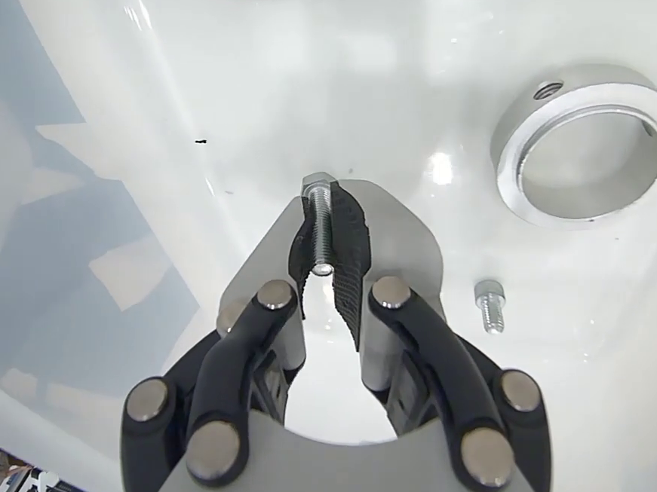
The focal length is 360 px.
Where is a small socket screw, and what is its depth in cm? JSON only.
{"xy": [490, 304], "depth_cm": 15.0}
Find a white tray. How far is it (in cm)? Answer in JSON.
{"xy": [374, 46], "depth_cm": 10.2}
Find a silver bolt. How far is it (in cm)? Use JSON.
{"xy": [318, 229], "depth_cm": 12.4}
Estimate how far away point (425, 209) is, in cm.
13.8
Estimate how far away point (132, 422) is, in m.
0.065
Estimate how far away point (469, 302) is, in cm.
17.0
